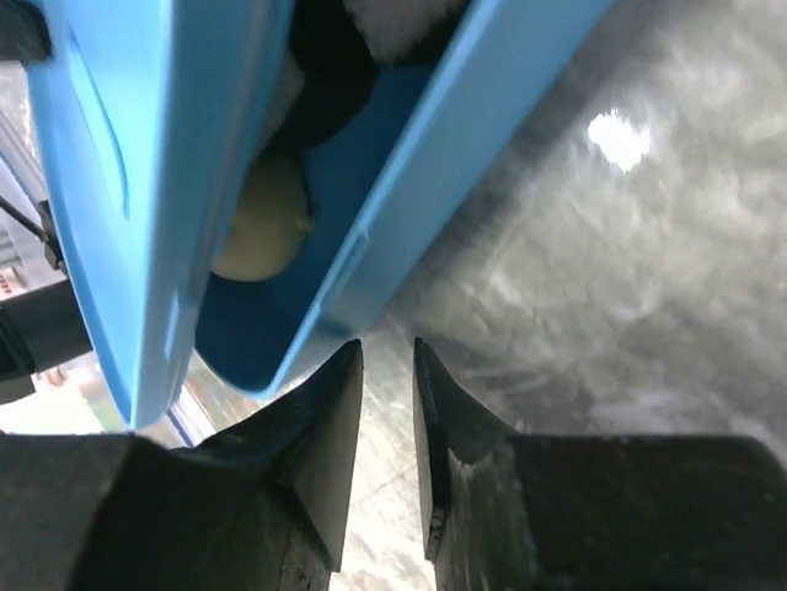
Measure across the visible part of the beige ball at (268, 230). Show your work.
True size ~ 4.2 cm
Opposite edges: (249, 280), (294, 163)
Size in the image = sqrt((294 - 249)**2 + (280 - 163)**2) = 125 px
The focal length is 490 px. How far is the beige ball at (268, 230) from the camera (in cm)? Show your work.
Depth = focal length * true size / size in the image = 490 * 4.2 / 125 = 16.5 cm
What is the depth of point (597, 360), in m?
0.11
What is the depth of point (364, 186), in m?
0.14
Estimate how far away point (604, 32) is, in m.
0.09
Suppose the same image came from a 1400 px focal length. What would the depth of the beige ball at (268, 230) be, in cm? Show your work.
Depth = focal length * true size / size in the image = 1400 * 4.2 / 125 = 47.0 cm
